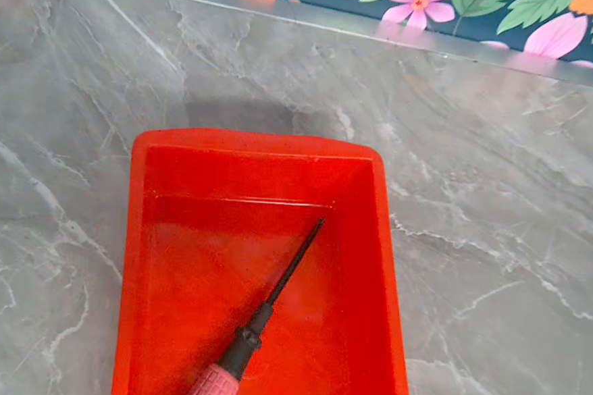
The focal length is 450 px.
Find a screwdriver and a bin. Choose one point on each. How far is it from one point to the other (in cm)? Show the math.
Screwdriver: pixel (239, 352), depth ≈ 24.3 cm
Bin: pixel (253, 143), depth ≈ 24.2 cm
Gap in the image plane ≈ 10.5 cm
Depth gap = 24.3 − 24.2 = 0.1 cm
Total distance = √(gap in the image plane² + depth gap²) = √(10.5² + 0.1²) = 10.5 cm
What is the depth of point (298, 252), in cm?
28.4
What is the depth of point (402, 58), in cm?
37.2
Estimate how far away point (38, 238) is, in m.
0.271
